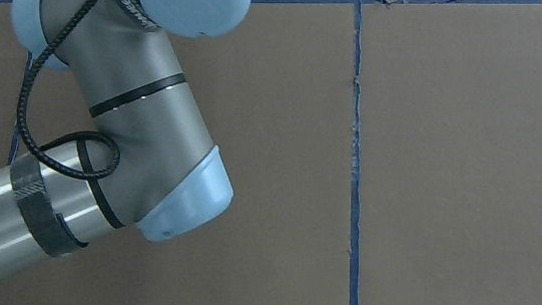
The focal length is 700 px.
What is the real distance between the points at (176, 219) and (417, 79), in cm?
41.1
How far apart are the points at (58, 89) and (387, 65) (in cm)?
40.1
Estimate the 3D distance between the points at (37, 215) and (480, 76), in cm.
53.0
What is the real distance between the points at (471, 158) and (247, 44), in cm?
30.8
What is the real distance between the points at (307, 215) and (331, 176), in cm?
5.3
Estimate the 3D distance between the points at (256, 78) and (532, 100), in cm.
33.7
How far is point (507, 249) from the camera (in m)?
0.788
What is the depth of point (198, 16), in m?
0.480
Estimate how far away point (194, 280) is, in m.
0.771
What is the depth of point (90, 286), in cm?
76.7
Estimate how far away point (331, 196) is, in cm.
81.0
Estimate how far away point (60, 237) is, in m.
0.503
